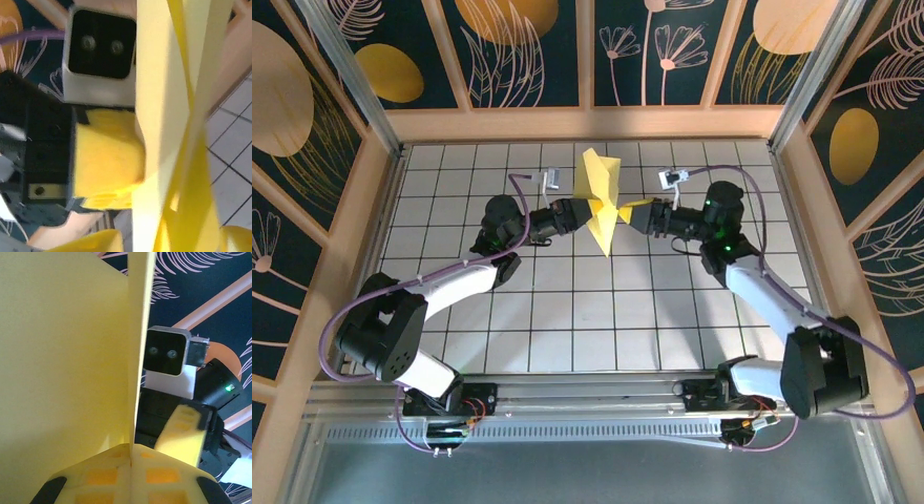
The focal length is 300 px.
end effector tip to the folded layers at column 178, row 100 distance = 2 inches
